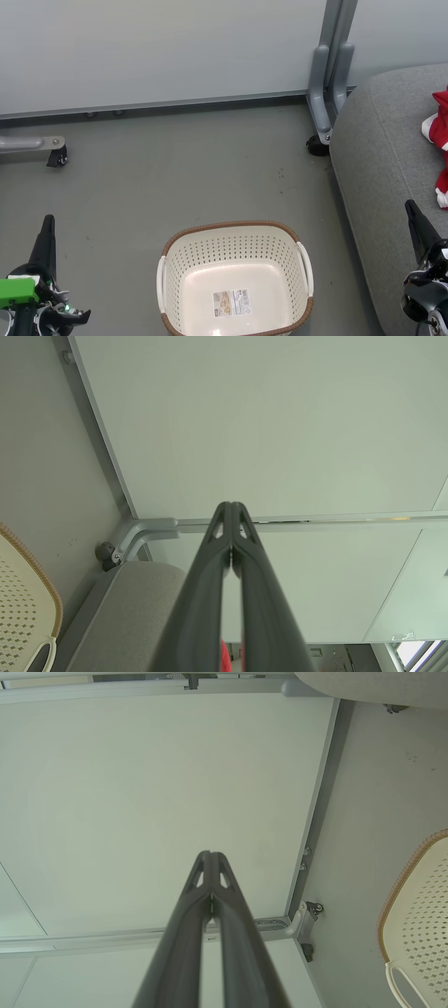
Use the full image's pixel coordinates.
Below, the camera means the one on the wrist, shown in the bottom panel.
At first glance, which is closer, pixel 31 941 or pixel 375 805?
pixel 375 805

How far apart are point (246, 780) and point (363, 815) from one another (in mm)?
362

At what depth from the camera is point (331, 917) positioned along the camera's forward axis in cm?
90.1

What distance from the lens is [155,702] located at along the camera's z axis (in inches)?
23.89

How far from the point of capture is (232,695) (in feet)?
2.059

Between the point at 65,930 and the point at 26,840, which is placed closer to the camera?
the point at 26,840

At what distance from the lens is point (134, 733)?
636 mm

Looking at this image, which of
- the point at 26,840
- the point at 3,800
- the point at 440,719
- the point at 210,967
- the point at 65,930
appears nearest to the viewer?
the point at 440,719

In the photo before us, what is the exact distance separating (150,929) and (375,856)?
0.943 meters

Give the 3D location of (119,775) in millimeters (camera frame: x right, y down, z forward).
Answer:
(-326, -203, 690)

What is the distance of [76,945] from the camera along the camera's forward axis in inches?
38.17

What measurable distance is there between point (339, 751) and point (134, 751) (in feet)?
2.175

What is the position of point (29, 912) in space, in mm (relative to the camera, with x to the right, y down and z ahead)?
(-852, 319, 911)

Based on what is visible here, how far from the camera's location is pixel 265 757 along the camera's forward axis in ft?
2.399

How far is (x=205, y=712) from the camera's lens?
2.094 feet

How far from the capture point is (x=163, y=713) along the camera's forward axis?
0.623 metres

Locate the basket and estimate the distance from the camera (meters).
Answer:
(441,915), 0.451 meters

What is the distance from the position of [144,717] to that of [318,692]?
1.596 ft
